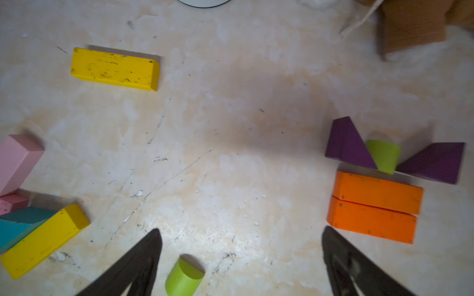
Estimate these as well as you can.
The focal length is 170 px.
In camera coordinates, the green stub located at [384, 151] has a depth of 18.7 centimeters.
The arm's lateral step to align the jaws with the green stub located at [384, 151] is 16.4 centimeters to the right.
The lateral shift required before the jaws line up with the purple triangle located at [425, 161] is 20.5 centimeters to the right.
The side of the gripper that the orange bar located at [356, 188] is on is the right.
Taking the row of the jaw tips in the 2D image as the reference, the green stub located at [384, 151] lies above it.
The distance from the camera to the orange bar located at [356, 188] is 18.8 centimeters.
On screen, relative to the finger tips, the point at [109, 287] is lower.
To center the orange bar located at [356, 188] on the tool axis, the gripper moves 13.4 centimeters to the right and 3.6 centimeters down.
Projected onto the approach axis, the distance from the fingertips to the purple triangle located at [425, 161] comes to 9.5 centimeters.
